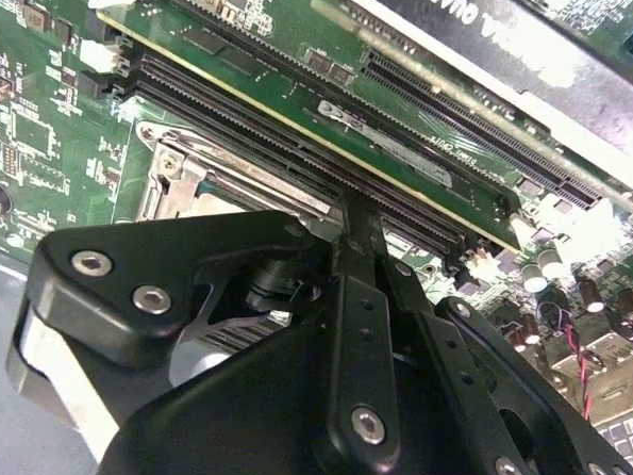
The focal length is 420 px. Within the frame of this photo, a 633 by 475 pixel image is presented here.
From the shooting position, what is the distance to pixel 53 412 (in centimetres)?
8.3

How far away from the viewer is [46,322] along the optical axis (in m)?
0.072

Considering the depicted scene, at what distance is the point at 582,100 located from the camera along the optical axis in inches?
2.47

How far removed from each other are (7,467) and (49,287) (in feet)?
0.534

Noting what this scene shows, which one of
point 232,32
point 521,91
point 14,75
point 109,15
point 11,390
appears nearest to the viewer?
point 521,91

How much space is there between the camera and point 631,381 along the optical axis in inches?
6.42

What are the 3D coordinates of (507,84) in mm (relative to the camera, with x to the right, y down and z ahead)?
(29, -23, 63)

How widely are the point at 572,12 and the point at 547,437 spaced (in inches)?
4.30

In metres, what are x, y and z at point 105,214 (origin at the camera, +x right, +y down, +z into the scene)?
(-0.098, -0.011, 0.197)

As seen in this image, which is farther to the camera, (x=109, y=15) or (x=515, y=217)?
(x=515, y=217)

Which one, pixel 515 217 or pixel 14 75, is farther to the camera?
pixel 14 75

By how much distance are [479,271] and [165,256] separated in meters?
0.114

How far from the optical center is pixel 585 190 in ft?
0.442

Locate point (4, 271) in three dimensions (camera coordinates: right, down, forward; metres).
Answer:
(-0.167, 0.018, 0.227)

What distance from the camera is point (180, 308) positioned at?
0.075 m

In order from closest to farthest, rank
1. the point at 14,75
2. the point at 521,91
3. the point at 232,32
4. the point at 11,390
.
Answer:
the point at 521,91 → the point at 232,32 → the point at 14,75 → the point at 11,390

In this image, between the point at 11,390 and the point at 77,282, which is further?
the point at 11,390

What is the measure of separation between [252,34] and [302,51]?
0.017m

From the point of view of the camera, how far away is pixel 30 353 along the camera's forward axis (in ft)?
0.257

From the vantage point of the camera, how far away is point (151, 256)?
0.082 meters

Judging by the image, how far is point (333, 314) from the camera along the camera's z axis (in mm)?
89

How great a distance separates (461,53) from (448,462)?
2.64 inches

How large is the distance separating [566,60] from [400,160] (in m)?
0.069
